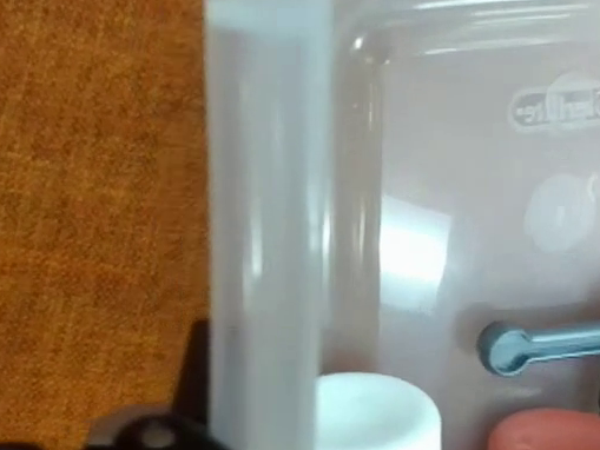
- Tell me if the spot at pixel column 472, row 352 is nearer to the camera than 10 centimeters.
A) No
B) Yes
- A)
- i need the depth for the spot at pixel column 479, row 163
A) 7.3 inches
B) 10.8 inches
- B)
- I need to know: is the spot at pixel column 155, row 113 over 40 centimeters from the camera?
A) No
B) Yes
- A)
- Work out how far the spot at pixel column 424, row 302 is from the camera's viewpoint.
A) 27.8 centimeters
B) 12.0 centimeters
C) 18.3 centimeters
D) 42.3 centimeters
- A)
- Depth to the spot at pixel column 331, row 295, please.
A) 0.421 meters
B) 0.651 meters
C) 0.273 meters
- C)
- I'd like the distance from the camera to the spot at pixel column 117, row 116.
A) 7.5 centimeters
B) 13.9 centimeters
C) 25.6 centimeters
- C)
